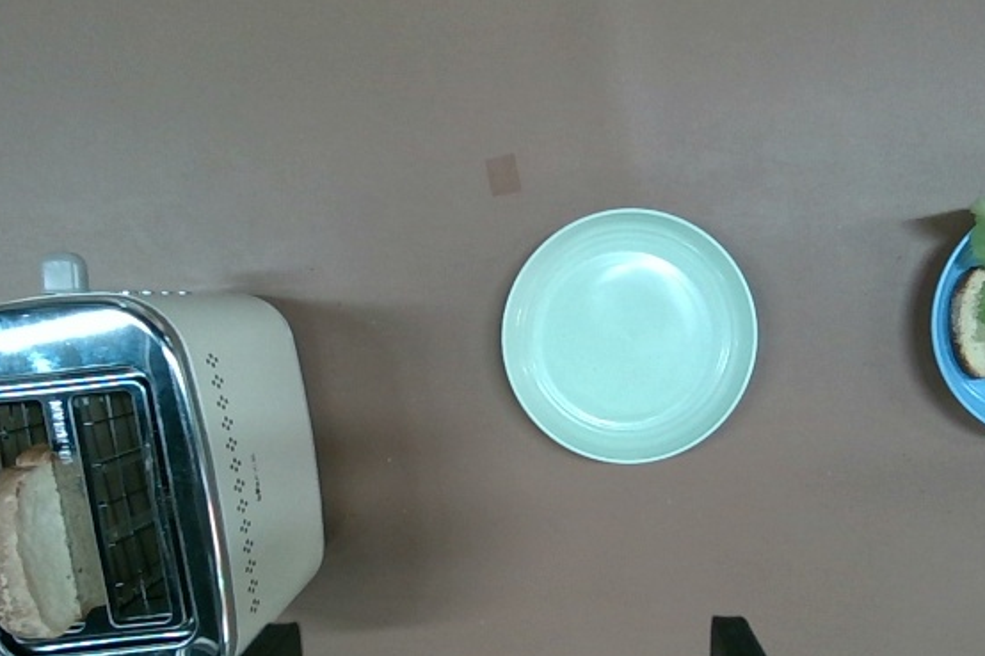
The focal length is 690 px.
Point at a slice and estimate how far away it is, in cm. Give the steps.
Pixel: (41, 562)
Endpoints: (18, 457), (55, 635)
Size in pixels = √((55 − 18)² + (635 − 457)²) = 182 px
Actual size ≈ 10.0 cm
Depth = focal length × actual size ÷ size in pixels = 690 × 10.0 ÷ 182 = 37.9 cm
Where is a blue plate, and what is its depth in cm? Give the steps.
Pixel: (630, 331)
Endpoints: (540, 426), (719, 246)
Size in pixels = √((719 − 540)² + (426 − 246)²) = 254 px
Actual size ≈ 20.1 cm
Depth = focal length × actual size ÷ size in pixels = 690 × 20.1 ÷ 254 = 54.6 cm
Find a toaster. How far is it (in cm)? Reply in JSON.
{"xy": [168, 393], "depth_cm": 38.7}
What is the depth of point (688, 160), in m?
0.549
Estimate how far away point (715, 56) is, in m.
0.540
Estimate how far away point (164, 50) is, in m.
0.542
